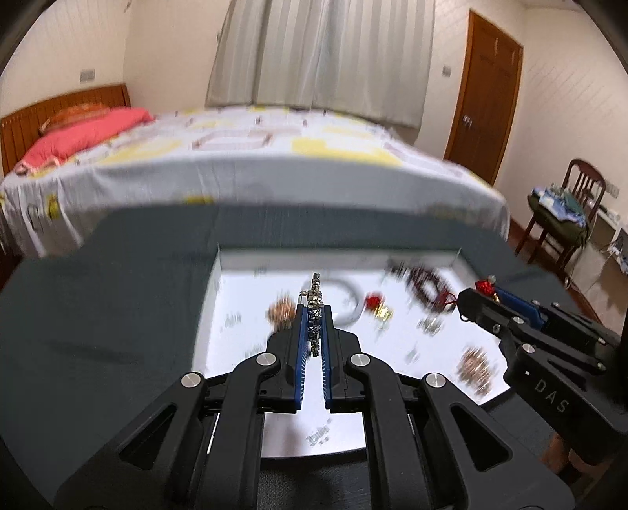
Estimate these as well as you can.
From where the picture was taken, point (150, 374) is about sixteen centimetres away.
From the camera's viewpoint, the closer of point (264, 201) and point (344, 99) is point (264, 201).
Point (287, 88) sits one hundred forty-three centimetres from the camera.
Point (428, 105) has a depth from the camera of one hundred fifty-nine centimetres.
Of point (288, 396) and point (275, 113), the one in front from the camera's view is point (288, 396).
